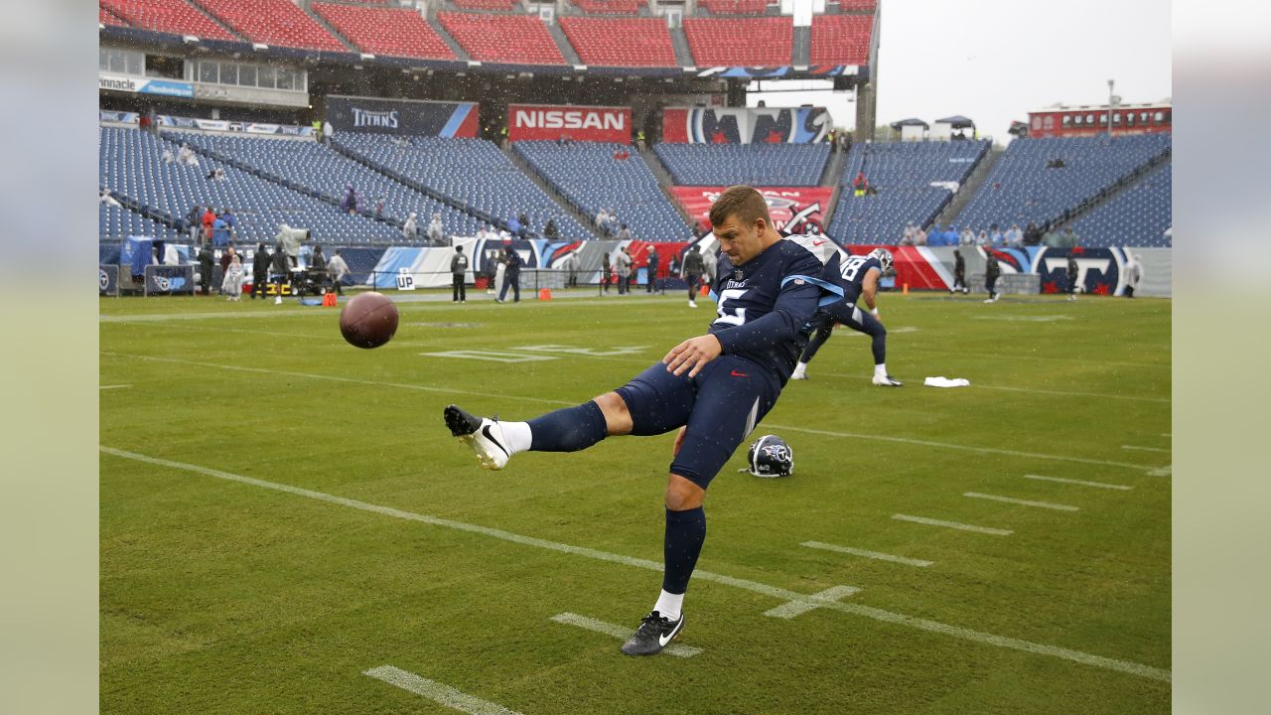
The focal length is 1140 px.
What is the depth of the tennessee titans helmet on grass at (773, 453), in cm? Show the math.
Opposite edges: (747, 455), (793, 455)
Actual size ≈ 30.1 cm
Size in the image = 793 - 747 = 46 px
Distance from the camera = focal length · actual size / size in the image = 1140 · 30.1 / 46 = 746.0 cm
